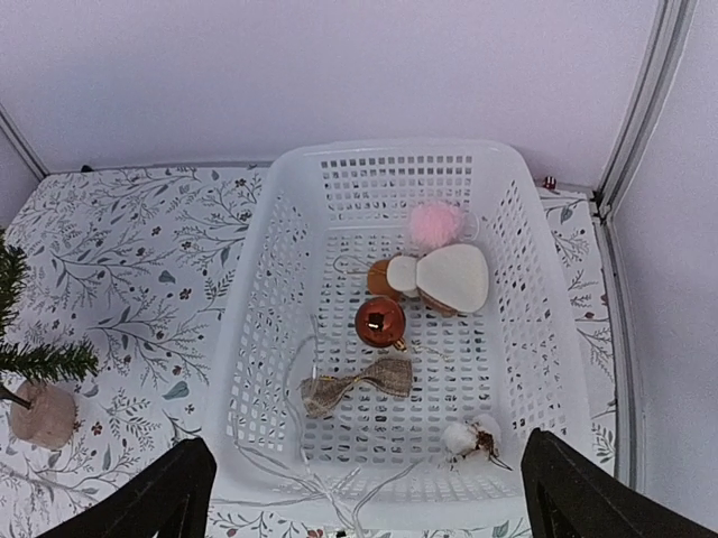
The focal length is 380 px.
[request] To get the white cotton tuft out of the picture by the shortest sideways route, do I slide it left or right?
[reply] right
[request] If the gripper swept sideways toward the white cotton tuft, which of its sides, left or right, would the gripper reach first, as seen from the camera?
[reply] left
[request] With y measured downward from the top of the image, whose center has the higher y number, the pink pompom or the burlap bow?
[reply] the burlap bow
